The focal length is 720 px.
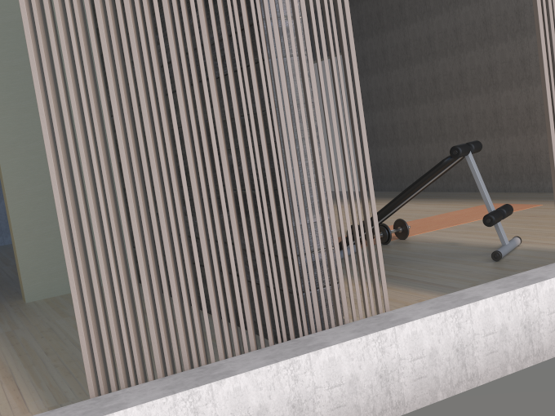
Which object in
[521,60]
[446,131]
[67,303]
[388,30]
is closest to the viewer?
[67,303]

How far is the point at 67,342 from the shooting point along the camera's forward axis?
13.4 ft

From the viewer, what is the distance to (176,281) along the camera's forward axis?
2.36 metres

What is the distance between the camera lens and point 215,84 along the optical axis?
2380mm

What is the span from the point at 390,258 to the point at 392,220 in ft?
6.53

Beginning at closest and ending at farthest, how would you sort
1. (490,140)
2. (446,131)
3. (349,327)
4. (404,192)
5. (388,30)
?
(349,327) → (404,192) → (490,140) → (446,131) → (388,30)

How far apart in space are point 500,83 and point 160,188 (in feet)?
20.3

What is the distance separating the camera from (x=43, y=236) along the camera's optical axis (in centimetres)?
557

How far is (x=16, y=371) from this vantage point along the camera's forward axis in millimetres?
3652

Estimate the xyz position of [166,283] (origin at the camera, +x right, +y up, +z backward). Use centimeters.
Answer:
(-35, -24, -232)

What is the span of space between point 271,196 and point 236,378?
63cm

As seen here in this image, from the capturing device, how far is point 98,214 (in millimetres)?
2249

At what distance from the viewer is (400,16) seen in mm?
9092

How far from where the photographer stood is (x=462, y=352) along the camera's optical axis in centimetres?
258

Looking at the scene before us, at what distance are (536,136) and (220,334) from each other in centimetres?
583

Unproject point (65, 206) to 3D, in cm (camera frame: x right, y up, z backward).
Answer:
(-63, 0, -221)

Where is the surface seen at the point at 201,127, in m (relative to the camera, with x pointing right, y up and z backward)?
(-0.24, 0.26, -2.36)

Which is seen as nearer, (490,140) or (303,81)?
(303,81)

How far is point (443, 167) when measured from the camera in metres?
4.65

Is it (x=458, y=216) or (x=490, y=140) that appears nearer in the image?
(x=458, y=216)

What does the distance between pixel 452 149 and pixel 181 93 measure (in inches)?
102

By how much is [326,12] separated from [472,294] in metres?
1.18

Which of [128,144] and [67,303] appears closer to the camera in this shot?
[128,144]
